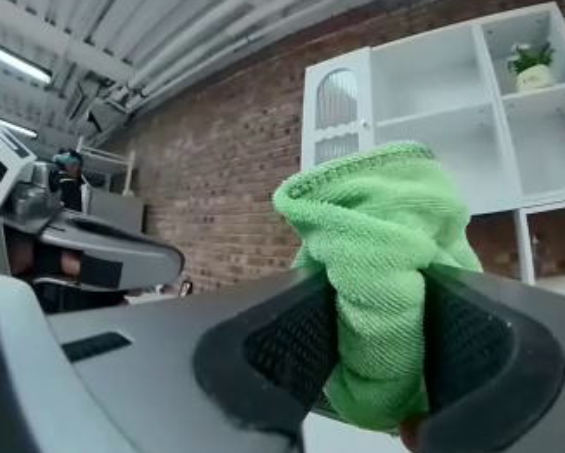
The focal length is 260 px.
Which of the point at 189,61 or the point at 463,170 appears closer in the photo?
the point at 463,170

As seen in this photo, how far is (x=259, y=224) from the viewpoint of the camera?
161.2 centimetres

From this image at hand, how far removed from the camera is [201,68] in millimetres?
1997

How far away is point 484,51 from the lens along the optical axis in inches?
20.19

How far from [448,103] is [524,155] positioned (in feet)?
1.21

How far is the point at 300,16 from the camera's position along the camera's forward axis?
1.34 meters

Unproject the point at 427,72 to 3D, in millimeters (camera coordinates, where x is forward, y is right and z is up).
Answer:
(832, 570, 625)

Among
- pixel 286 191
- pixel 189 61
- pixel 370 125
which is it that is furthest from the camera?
pixel 189 61

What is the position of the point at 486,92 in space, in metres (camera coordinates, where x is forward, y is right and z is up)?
(0.543, 0.591, 0.376)

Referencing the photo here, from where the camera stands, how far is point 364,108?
0.80 m

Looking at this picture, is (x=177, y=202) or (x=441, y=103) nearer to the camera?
(x=441, y=103)

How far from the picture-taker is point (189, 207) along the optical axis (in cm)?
214.9

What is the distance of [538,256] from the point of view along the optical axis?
2.155ft

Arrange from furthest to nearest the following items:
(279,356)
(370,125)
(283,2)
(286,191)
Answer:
(283,2), (370,125), (286,191), (279,356)

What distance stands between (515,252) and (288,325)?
3.408 ft

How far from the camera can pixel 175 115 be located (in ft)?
8.28

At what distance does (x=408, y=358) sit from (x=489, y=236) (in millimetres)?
981

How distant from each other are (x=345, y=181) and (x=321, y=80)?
101.3cm

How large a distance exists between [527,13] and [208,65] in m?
2.29

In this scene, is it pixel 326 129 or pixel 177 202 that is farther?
pixel 177 202

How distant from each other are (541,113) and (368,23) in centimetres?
108.8

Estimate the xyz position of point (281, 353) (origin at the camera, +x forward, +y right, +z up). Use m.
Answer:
(0.086, -0.002, -0.039)

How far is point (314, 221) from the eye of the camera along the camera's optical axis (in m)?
0.10
